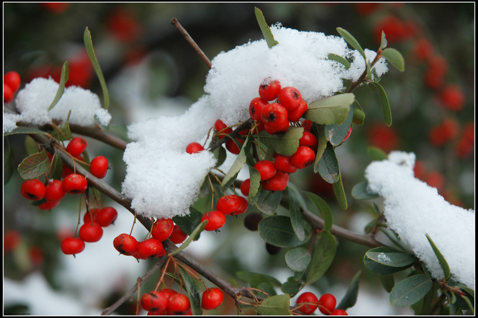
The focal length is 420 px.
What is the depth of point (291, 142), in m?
0.112
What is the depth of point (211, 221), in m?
0.115
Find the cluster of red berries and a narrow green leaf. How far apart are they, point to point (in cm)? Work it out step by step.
Cluster of red berries: at (152, 242), depth ≈ 11.4 cm
Narrow green leaf: at (96, 66), depth ≈ 13.9 cm
Gap in the image plane ≈ 5.9 cm
Depth gap = 13.9 − 11.4 = 2.5 cm
Distance = √(gap in the image plane² + depth gap²) = √(5.9² + 2.5²) = 6.4 cm
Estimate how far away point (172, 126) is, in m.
0.141
